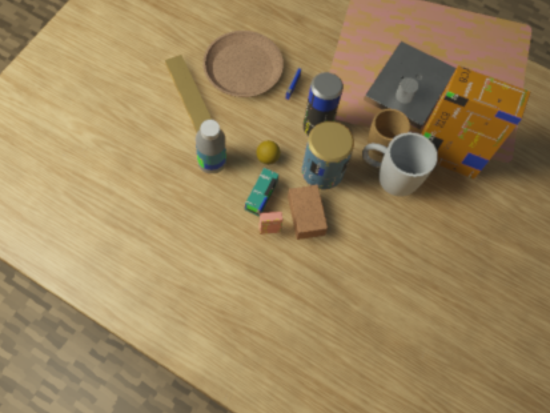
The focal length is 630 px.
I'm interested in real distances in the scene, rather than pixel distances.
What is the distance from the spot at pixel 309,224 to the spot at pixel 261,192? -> 9.8 cm
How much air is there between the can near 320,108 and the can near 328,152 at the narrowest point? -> 2.6 cm
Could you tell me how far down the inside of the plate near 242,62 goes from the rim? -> 1.4 cm
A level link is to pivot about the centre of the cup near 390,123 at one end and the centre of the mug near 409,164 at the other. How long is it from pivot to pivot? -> 7.5 cm
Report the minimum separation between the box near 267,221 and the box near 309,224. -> 2.4 cm
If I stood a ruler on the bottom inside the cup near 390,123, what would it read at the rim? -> 5.8 cm
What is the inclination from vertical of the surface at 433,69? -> 90°
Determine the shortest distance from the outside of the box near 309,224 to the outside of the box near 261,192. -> 2.7 cm
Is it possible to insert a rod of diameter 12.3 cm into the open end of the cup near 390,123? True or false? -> false
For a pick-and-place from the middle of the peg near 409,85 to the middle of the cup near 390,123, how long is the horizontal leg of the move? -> 10.0 cm
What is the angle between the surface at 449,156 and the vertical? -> 0°
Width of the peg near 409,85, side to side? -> 3.2 cm
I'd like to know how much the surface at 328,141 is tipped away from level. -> 0°
